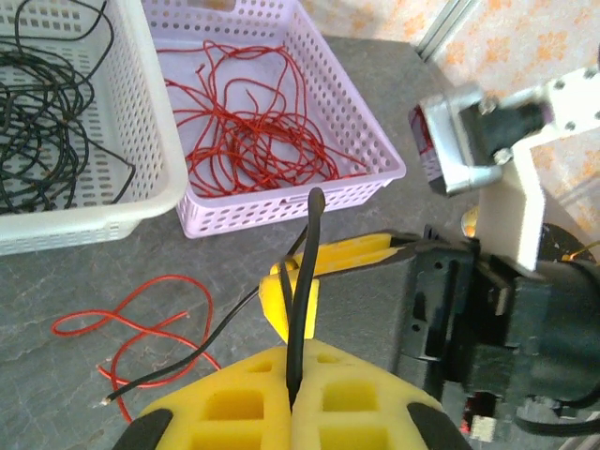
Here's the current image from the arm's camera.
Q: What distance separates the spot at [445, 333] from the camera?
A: 5.5 inches
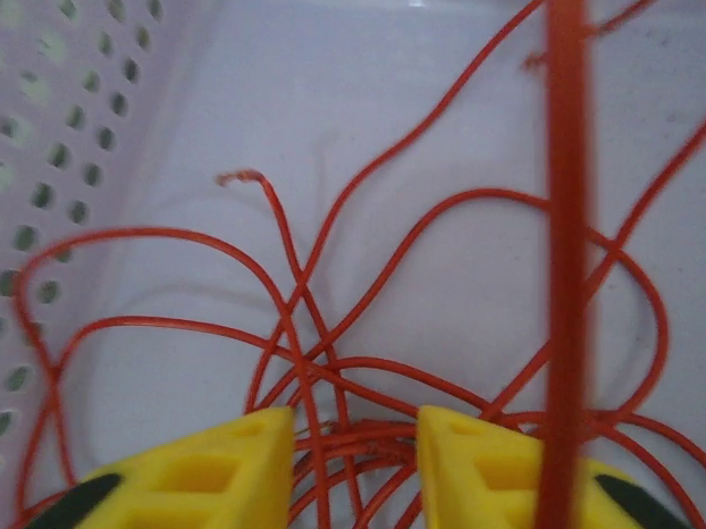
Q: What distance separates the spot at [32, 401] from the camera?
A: 5.9 inches
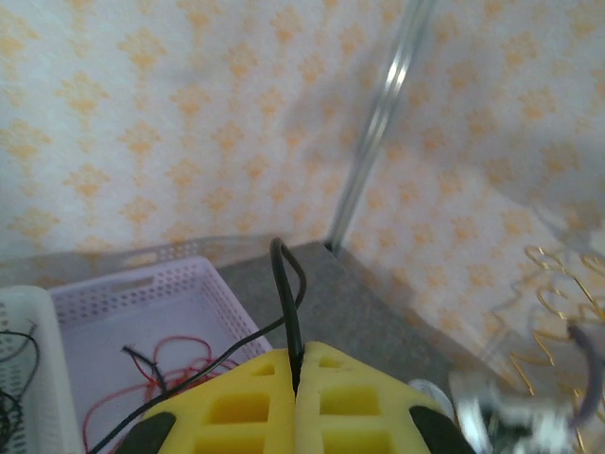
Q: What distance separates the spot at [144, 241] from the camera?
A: 25.3 inches
